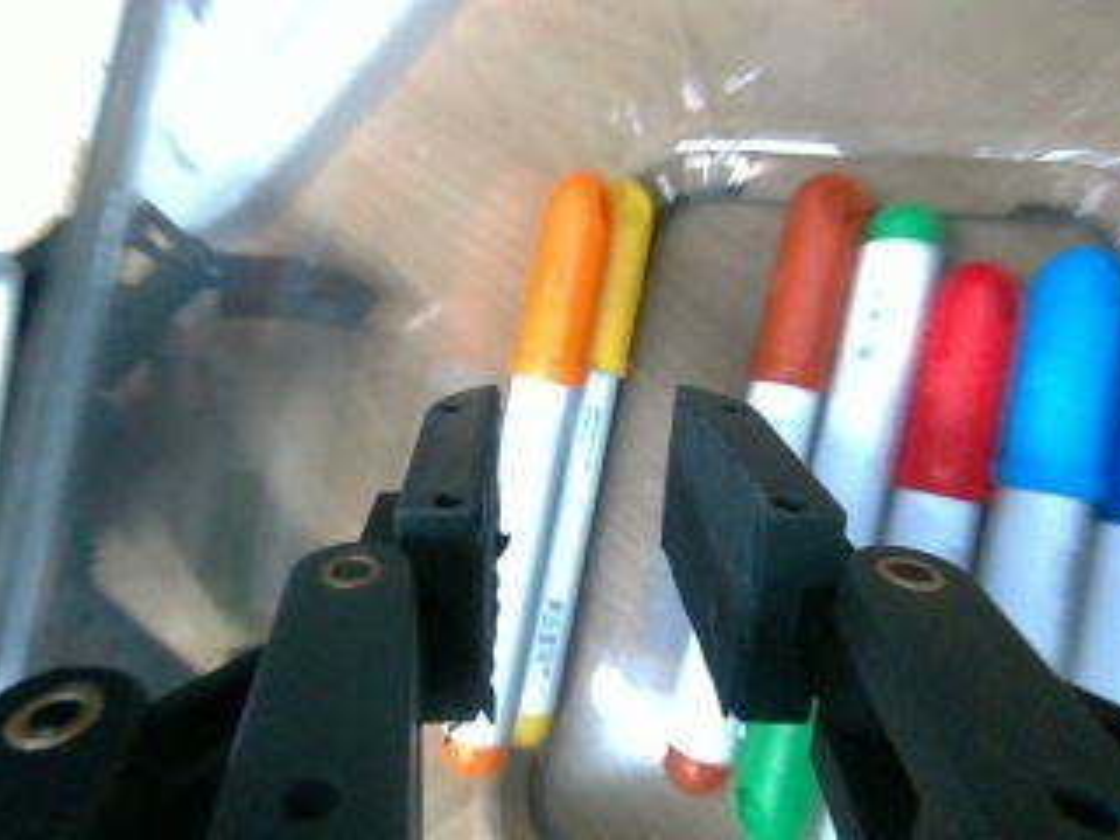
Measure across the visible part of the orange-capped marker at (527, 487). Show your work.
Actual size ≈ 13.5 cm
Edges: (476, 774), (583, 174)
Size in the image = sqrt((583 - 476)^2 + (774 - 174)^2) = 609 px
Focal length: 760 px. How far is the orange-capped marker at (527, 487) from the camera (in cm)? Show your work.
Depth = focal length * actual size / size in the image = 760 * 13.5 / 609 = 16.8 cm
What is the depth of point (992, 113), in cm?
16.8
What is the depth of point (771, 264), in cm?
18.3
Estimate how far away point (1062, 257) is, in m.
0.144
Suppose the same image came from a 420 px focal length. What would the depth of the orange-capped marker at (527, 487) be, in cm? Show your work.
Depth = focal length * actual size / size in the image = 420 * 13.5 / 609 = 9.3 cm
